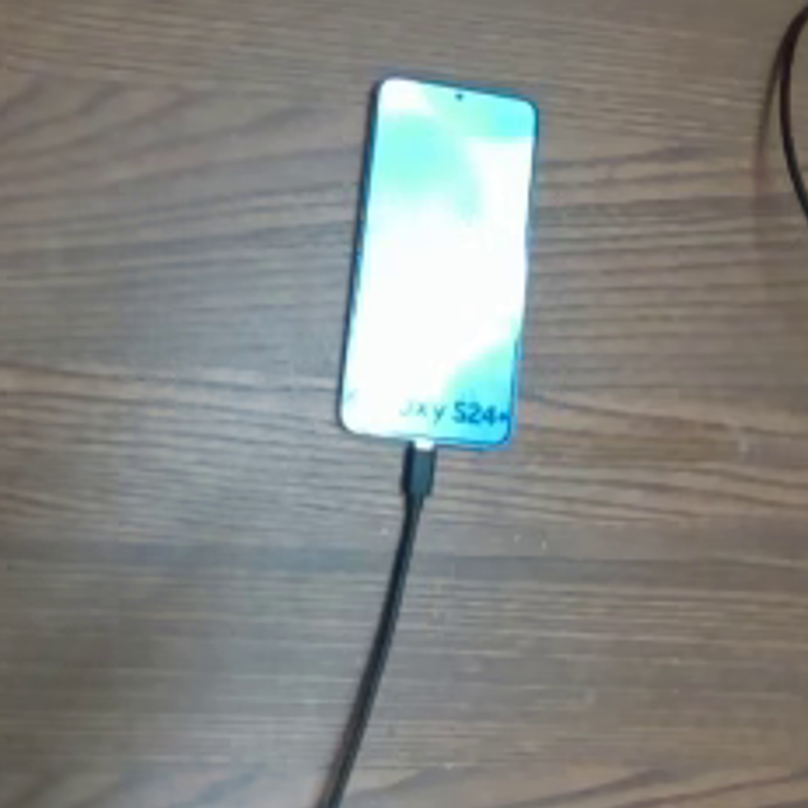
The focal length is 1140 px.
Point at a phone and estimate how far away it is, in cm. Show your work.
Position in the image: (438, 288)
Opposite edges: (423, 439), (463, 88)
Size in the image = √((463 - 423)² + (439 - 88)²) = 353 px
True size ≈ 15.6 cm
Distance = focal length × true size / size in the image = 1140 × 15.6 / 353 = 50.4 cm
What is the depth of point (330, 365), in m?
0.487
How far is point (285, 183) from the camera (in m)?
0.492
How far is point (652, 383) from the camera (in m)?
0.514
